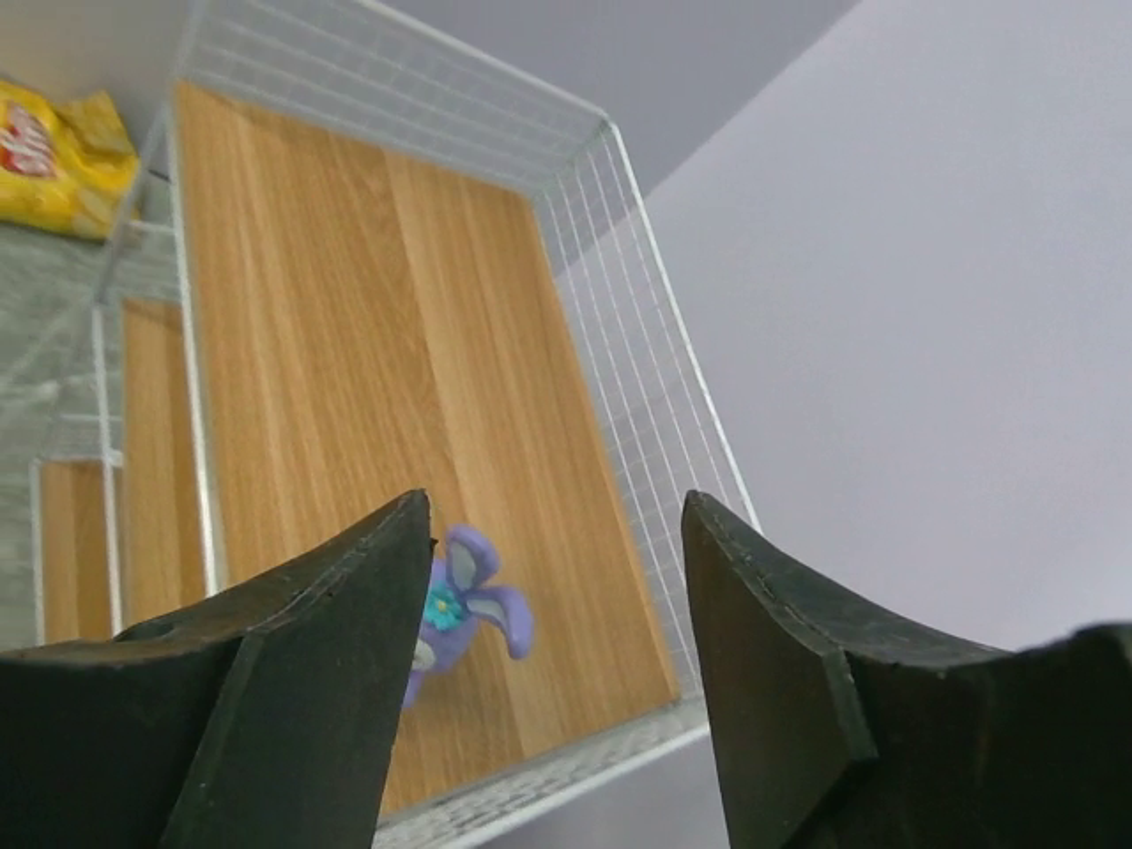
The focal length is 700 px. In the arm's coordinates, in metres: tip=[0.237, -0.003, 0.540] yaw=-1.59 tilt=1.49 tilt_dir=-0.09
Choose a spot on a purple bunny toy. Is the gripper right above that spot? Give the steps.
Purple bunny toy: at (457, 602)
Where the gripper would land: (339, 638)
Offset right in the image ≈ 0.010 m
Offset up in the image ≈ -0.002 m
Image right, in the arm's axes = (cos(yaw), sin(yaw)) = (cos(-1.59), sin(-1.59)) = (-0.019, -1.000)
Image up, in the arm's axes = (-sin(yaw), cos(yaw)) = (1.000, -0.019)
Move = offset right × image right + offset up × image up = 0.010 × (-0.019, -1.000) + (-0.002) × (1.000, -0.019) = (-0.002, -0.010) m
Goal = tip + move = (0.237, -0.003) + (-0.002, -0.010) = (0.235, -0.013) m
Length of the move = √((-0.002)² + (-0.010)²) = 0.010 m
Lined up (within 0.02 m)? 0.010 < 0.02, so yes
